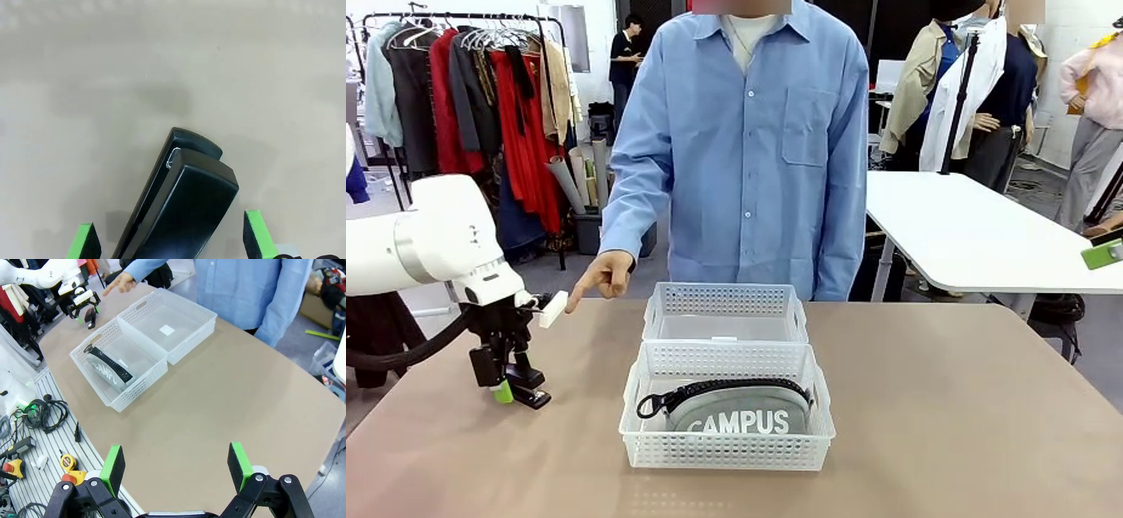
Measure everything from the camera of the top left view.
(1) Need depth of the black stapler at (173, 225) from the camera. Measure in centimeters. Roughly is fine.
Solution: approx. 11 cm
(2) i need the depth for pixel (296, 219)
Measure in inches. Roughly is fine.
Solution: approx. 7 in
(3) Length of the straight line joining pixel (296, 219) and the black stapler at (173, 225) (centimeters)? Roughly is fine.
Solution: approx. 12 cm
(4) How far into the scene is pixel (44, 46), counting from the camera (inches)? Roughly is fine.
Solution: approx. 6 in
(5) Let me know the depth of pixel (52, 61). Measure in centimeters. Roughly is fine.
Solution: approx. 14 cm
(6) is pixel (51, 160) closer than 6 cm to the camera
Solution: no
